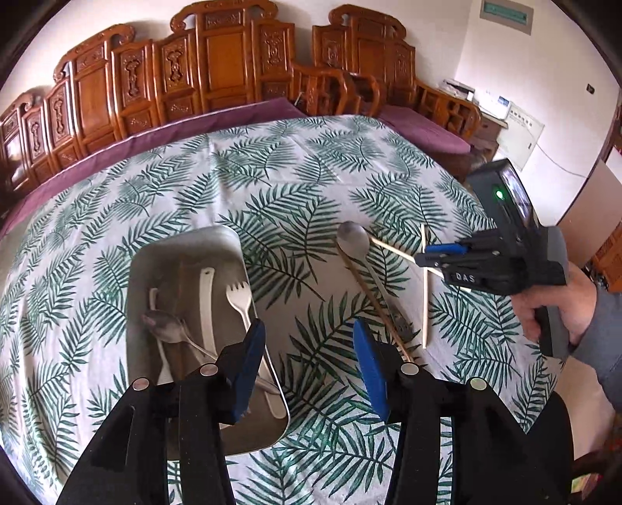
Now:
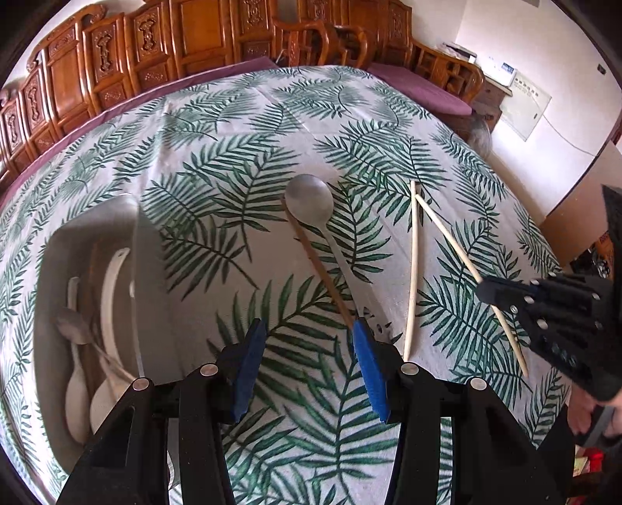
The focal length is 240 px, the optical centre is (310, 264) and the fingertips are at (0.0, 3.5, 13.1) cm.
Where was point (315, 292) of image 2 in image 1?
[362, 303]
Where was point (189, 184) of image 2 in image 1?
[257, 221]
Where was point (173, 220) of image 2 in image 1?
[248, 249]
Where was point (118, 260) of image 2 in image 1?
[207, 277]
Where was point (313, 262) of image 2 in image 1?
[359, 283]
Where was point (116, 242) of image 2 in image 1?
[198, 262]
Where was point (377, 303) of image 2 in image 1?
[403, 309]
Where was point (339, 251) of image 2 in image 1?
[376, 276]
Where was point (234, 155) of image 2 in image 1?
[289, 200]
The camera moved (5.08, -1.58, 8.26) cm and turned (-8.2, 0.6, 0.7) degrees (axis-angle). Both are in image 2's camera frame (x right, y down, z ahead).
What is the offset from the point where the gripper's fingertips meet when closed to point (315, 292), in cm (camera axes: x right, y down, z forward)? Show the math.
Same point in image 1: (362, 303)
Lens distortion: small
Corrected for the turn = (362, 303) rotated by (8.2, -0.6, -0.7) degrees = (359, 268)
Parallax in x = 359 - 315 = 44 px
Pixels from centre = 359 - 310 = 49 px
Depth = (focal length * move right - pixels from centre * move ahead) / parallax = (240 * 5.08 - 49 * 8.26) / 44 = (1219.2 - 404.74) / 44 = 814.46 / 44 = 18.5 cm
Right of the camera = (x - centre x) * depth / focal length = (315 - 310) * 18.5 / 240 = 0.4 cm
Down from the camera = (y - centre y) * depth / focal length = (292 - 264) * 18.5 / 240 = 2.2 cm
From the fingertips = (right, down, depth) - fingertips = (0.4, 2.2, 18.5) - (0.0, 3.5, 13.1) = (0.4, -1.3, 5.4) cm
Between the fingers? no
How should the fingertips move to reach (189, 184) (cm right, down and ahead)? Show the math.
Same point in image 1: (257, 221)
Lens distortion: too large to triangulate
Depth by eye: about 21.8 cm
Right of the camera: about -12.7 cm
Down from the camera: about -8.4 cm
From the fingertips = (right, down, depth) - fingertips = (-12.7, -8.4, 21.8) - (0.0, 3.5, 13.1) = (-12.7, -11.9, 8.7) cm
Between the fingers? no
